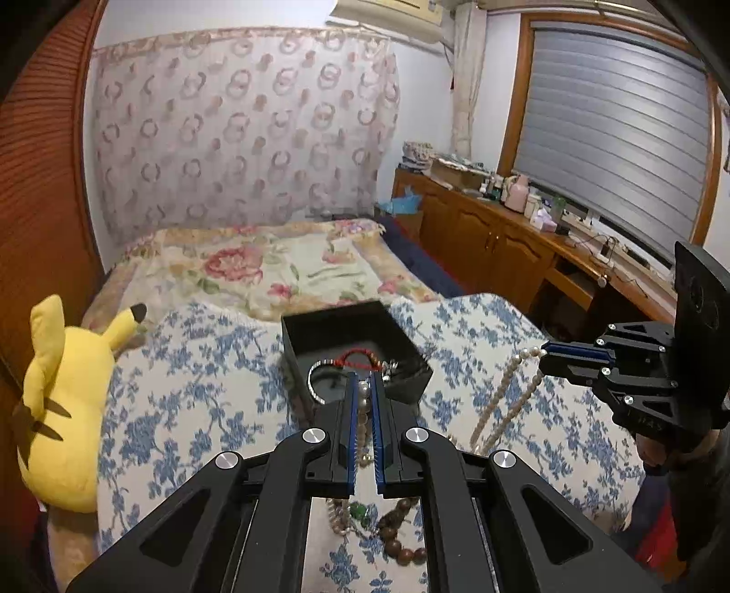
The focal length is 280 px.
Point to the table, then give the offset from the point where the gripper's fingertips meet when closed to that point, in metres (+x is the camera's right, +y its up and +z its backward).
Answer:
(192,388), offset (-0.200, -0.055, -0.142)

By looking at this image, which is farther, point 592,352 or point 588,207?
point 588,207

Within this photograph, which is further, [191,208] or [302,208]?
[302,208]

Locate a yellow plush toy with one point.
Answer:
[59, 411]

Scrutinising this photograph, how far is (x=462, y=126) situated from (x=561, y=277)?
1423mm

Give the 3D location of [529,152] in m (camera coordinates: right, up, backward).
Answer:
(1.149, 1.111, -1.490)

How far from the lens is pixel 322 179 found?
194.8 centimetres

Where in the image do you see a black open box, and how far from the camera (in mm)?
[356, 341], 371 mm

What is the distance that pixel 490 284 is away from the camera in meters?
1.53

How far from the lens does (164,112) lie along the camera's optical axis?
112.5cm

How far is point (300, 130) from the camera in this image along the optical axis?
1659 millimetres

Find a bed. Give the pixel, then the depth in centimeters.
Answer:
(256, 269), 101.4 centimeters

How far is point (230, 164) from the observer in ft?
5.22

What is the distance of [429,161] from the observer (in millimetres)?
1881

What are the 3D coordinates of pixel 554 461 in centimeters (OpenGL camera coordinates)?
(23.0, -18.4, -24.7)

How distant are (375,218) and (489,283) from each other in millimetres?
779

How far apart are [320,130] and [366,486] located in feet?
6.91

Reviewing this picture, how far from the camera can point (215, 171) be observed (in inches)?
61.69

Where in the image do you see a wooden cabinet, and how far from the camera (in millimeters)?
[502, 247], 1403 millimeters

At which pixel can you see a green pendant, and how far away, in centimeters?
[358, 509], 20.4 centimeters

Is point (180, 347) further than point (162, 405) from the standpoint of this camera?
Yes

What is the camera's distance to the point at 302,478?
0.210 ft

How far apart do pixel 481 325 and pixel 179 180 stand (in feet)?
6.61
